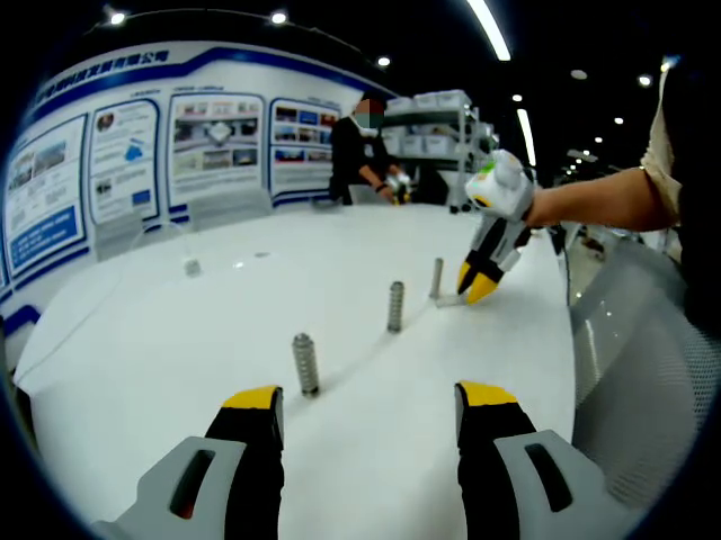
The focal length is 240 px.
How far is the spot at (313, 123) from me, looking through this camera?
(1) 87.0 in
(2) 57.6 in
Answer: (1) 87.0 in
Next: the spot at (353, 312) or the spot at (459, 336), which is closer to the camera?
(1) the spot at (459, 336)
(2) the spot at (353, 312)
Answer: (1) the spot at (459, 336)
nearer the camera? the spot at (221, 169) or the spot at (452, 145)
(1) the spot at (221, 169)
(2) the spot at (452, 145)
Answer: (1) the spot at (221, 169)
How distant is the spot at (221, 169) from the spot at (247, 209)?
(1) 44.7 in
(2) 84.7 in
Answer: (1) 44.7 in
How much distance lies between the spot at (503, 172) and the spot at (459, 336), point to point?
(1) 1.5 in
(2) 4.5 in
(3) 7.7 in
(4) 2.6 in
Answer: (3) 7.7 in
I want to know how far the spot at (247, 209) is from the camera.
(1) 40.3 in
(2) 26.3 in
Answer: (1) 40.3 in
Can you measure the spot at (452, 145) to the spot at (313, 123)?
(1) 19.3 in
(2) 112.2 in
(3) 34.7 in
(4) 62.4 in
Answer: (4) 62.4 in
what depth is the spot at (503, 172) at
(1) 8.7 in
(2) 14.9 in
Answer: (1) 8.7 in
